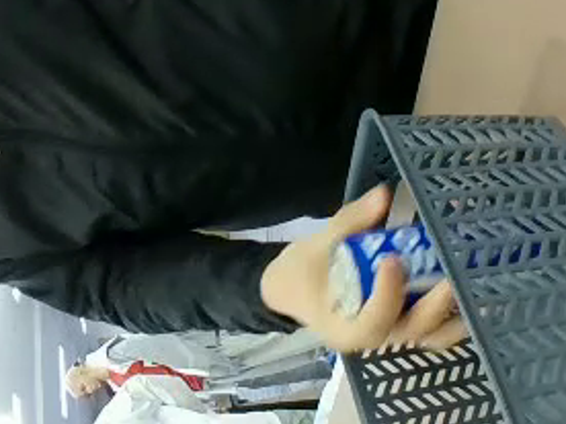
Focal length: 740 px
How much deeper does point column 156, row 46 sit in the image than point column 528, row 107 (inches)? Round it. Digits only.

4

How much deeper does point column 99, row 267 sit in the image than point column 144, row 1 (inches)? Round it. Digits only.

4

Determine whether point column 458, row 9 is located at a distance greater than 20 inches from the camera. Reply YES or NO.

YES

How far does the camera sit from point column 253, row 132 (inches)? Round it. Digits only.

28

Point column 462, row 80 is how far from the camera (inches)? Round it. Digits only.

26

